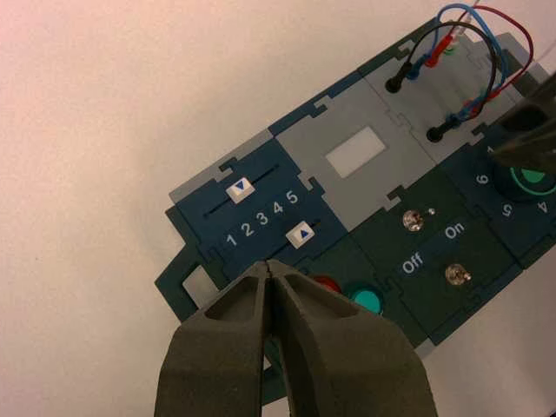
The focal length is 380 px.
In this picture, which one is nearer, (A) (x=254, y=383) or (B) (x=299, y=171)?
(A) (x=254, y=383)

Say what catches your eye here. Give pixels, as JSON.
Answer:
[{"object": "black wire", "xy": [494, 64]}]

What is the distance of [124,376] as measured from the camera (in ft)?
1.105

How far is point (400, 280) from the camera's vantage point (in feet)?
1.001

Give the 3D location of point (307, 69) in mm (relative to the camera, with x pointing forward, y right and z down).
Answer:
(431, 32, -158)

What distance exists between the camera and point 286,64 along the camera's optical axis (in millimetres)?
429

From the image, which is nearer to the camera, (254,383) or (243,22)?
(254,383)

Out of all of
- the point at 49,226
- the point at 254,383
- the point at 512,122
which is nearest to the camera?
the point at 254,383

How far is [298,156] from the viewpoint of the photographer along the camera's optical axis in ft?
1.035

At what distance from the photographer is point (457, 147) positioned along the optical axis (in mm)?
337

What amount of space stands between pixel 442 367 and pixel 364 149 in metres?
0.230

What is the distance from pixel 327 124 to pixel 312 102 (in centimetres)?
2.4

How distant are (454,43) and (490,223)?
0.546 ft

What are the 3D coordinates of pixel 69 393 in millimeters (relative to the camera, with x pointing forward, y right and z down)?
(327, -193, 172)

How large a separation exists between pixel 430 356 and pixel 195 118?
0.340 meters

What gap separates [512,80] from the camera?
0.341 meters

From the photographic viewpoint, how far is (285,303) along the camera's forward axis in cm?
10.7

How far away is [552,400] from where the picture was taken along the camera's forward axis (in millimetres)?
387
